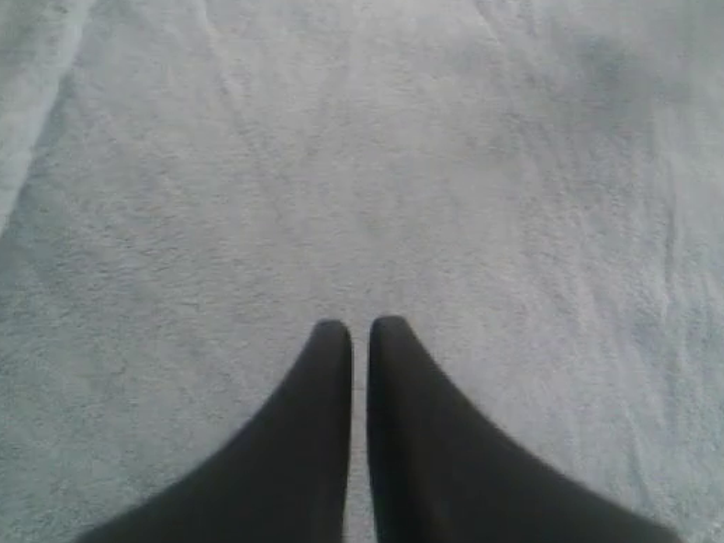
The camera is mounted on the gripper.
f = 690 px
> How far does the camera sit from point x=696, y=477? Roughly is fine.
Maybe 27 cm.
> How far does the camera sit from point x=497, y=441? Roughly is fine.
Roughly 8 cm from the viewpoint.
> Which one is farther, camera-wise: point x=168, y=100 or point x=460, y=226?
Looks like point x=460, y=226.
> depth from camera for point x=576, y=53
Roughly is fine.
Roughly 27 cm.
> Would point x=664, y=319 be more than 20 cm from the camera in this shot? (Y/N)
Y
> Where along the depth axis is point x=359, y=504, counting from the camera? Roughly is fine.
Point x=359, y=504 sits about 22 cm away.
